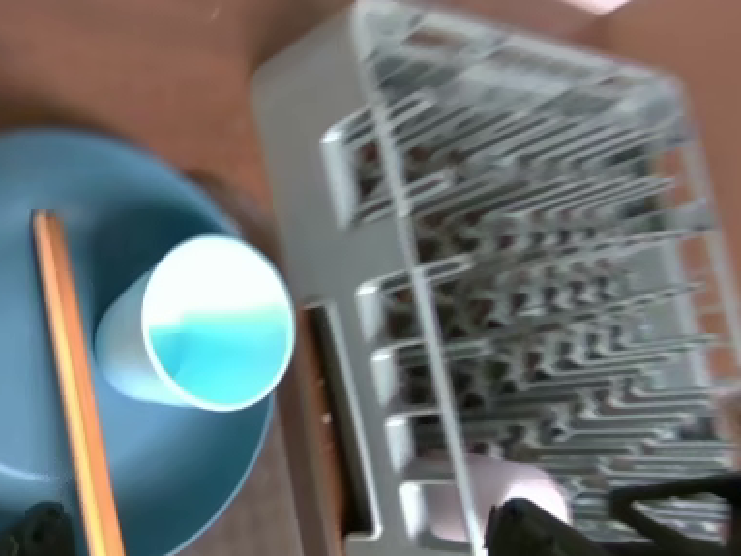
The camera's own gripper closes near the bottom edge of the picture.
What is the depth gap between the gripper fingertips and the light blue cup at pixel x=198, y=328, along the approach direction only?
1: 44 cm
2: 22 cm
3: 87 cm
2
Which way is the light blue cup at pixel x=198, y=328 from the fingertips, left or right, and how far?
1: left 4 cm
2: right 4 cm
1
